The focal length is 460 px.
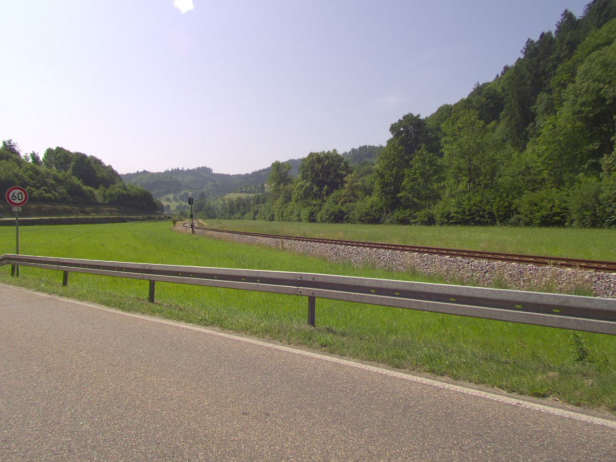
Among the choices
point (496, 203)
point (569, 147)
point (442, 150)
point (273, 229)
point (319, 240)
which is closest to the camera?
point (319, 240)

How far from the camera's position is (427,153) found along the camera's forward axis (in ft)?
248

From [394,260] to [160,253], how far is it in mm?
15405

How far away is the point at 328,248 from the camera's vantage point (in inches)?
1045

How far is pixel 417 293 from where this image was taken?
1324 cm

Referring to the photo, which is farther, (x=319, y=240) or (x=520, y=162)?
(x=520, y=162)

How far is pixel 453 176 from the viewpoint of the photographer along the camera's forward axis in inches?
3187

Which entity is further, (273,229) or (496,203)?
(496,203)

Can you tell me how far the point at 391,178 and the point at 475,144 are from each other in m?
19.6

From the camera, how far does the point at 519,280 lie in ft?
46.9

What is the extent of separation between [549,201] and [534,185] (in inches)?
564

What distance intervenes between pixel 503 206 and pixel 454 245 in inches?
1518

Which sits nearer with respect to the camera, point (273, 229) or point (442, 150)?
point (273, 229)

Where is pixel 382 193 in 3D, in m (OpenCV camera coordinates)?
(12.74, -6.38, 80.08)

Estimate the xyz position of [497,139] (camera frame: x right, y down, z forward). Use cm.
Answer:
(2639, -1241, 6561)

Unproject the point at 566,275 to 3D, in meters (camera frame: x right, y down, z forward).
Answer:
(6.43, 1.07, 12.00)

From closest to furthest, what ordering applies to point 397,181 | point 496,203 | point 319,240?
point 319,240 → point 496,203 → point 397,181

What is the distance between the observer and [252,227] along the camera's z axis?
218 feet

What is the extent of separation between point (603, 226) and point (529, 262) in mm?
38337

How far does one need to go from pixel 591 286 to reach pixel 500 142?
58818 mm

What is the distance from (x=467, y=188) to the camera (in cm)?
6565

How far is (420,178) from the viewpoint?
74922 mm

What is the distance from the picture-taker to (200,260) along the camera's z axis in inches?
898
